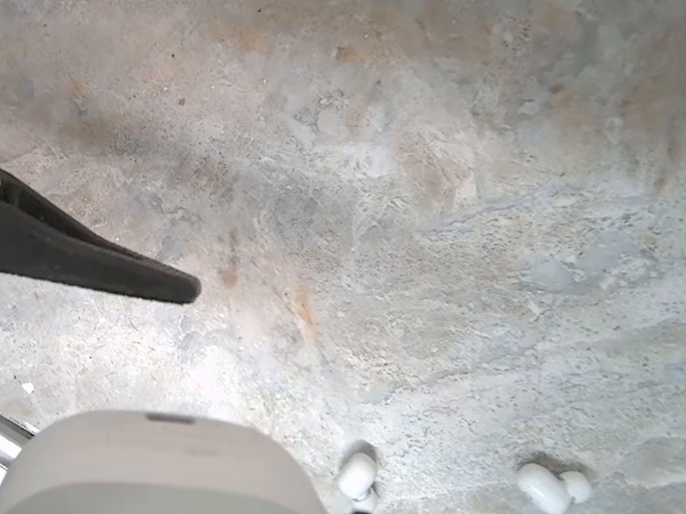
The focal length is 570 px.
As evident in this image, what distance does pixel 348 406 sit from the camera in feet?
1.04

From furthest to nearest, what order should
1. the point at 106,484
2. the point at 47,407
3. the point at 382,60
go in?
1. the point at 47,407
2. the point at 382,60
3. the point at 106,484

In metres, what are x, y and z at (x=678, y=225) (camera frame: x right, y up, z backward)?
(0.133, 0.014, -0.302)

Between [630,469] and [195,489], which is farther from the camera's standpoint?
[630,469]

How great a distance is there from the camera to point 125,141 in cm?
30.7

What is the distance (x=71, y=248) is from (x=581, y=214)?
241 millimetres

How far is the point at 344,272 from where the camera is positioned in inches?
12.19

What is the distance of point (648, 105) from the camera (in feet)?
0.98

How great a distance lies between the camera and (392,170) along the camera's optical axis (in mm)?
304

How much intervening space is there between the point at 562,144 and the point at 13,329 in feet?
1.02

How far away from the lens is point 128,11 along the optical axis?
0.985ft

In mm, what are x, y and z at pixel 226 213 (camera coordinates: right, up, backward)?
(-64, 21, -309)

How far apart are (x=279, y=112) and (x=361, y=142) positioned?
4.4 centimetres

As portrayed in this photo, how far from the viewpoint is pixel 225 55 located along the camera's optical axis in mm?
301

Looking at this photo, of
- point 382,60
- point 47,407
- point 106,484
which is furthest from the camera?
point 47,407

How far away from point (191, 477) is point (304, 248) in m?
0.23

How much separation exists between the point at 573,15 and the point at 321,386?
19.9 centimetres

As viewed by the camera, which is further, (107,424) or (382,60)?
(382,60)

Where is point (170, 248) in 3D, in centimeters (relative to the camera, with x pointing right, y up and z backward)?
(-9.6, 0.3, -31.2)

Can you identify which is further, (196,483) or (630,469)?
(630,469)

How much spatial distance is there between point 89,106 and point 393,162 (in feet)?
0.57

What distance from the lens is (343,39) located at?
29.9 cm

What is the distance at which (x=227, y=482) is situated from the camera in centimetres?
8.7
